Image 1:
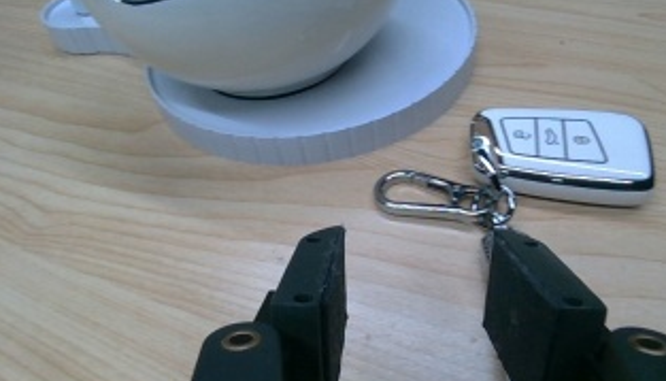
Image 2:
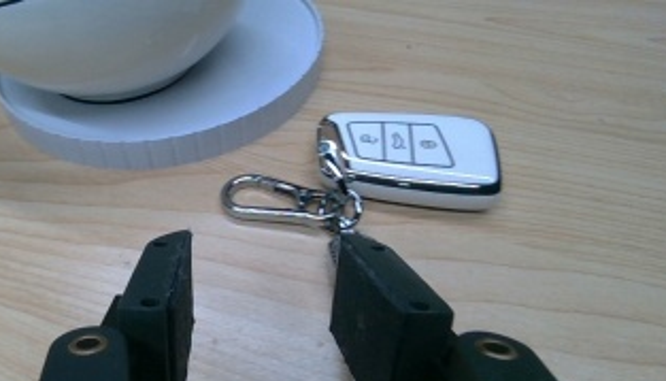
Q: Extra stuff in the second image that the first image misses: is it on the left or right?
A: right
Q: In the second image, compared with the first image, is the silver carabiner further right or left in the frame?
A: left
